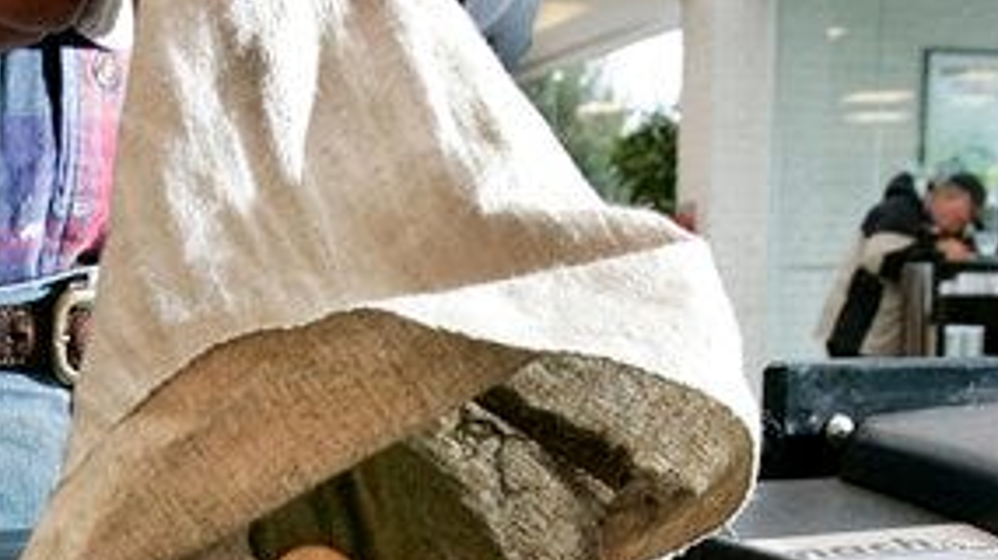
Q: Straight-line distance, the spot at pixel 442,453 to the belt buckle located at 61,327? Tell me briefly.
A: Straight-line distance, the spot at pixel 442,453 to the belt buckle located at 61,327: 27.4 centimetres.
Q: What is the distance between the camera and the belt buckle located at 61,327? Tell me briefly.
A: Measured from the camera, the belt buckle located at 61,327 is 126.1 centimetres away.
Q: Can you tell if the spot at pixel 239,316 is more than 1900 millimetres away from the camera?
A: no
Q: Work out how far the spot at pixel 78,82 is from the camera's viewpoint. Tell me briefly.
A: The distance between the lens and the spot at pixel 78,82 is 124.7 centimetres.
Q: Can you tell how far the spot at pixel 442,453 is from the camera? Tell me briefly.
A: The camera sees the spot at pixel 442,453 at a depth of 106.6 centimetres.
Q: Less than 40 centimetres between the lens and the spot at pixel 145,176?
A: no
